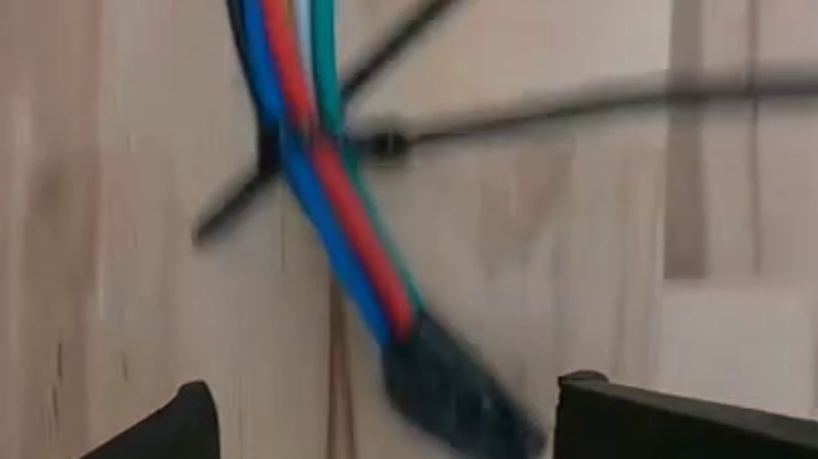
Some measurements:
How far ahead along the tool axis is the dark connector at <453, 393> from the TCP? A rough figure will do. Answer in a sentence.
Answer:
Projected onto the approach axis, the distance from the fingertips to the dark connector at <453, 393> comes to 2 centimeters.
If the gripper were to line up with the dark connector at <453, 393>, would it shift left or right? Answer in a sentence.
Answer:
Relative to my fingers, the dark connector at <453, 393> is on my right.
